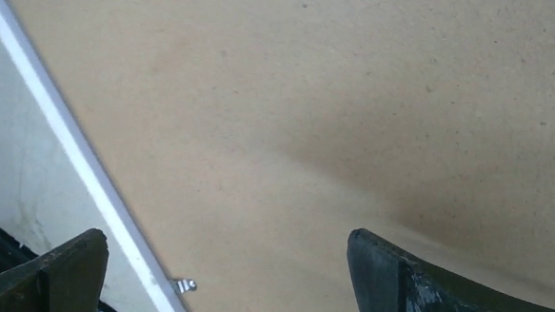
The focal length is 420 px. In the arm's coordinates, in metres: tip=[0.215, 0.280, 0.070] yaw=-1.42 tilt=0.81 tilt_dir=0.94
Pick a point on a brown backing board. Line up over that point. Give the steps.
Brown backing board: pixel (311, 100)
Going straight down, the gripper lands at: (301, 193)
Offset right in the image ≈ 0.003 m
Offset up in the image ≈ 0.043 m
Image right, in the arm's axes = (cos(yaw), sin(yaw)) = (cos(-1.42), sin(-1.42)) = (0.150, -0.989)
Image up, in the arm's axes = (-sin(yaw), cos(yaw)) = (0.989, 0.150)
Move = offset right * image right + offset up * image up = 0.003 * (0.150, -0.989) + 0.043 * (0.989, 0.150) = (0.043, 0.003) m
Target = tip + move = (0.215, 0.280) + (0.043, 0.003) = (0.258, 0.283) m
Distance to move = sqrt(0.043^2 + 0.003^2) = 0.043 m
Already lined up (within 0.02 m)? 0.043 >= 0.02, so no
